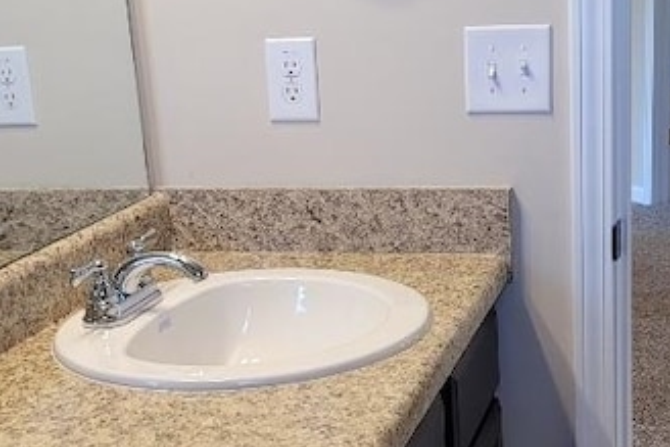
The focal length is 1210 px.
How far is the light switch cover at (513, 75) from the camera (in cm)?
165.9
